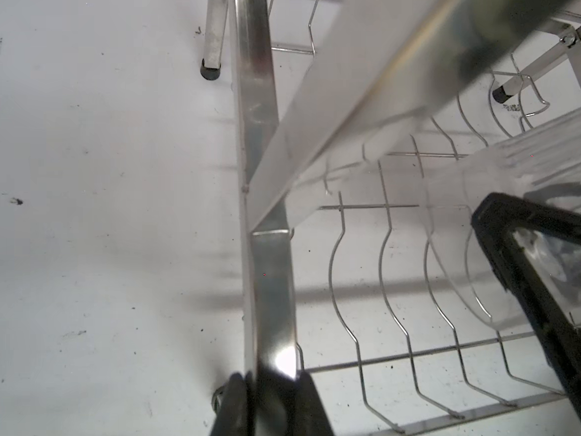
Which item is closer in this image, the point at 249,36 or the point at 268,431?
the point at 268,431

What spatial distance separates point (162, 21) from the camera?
0.871ft

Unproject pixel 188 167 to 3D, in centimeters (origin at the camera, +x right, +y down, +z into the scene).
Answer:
(-7.6, -3.5, 24.2)

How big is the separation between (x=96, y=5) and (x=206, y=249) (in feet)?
0.67

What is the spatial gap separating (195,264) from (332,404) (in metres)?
0.13

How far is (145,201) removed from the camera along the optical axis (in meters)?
0.23

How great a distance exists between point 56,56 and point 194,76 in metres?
0.10

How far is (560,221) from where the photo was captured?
14.8cm

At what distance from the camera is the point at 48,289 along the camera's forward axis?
0.20 m

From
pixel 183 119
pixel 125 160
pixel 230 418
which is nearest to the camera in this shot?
pixel 230 418

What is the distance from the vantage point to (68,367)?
0.626ft

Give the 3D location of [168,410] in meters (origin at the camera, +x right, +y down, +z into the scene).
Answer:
(-0.073, 0.106, 0.203)

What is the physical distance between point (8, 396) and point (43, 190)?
0.364ft

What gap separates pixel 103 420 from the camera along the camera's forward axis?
19.1cm

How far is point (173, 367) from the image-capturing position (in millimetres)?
209

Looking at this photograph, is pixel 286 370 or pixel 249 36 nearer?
pixel 286 370

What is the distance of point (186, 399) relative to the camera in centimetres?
20.7
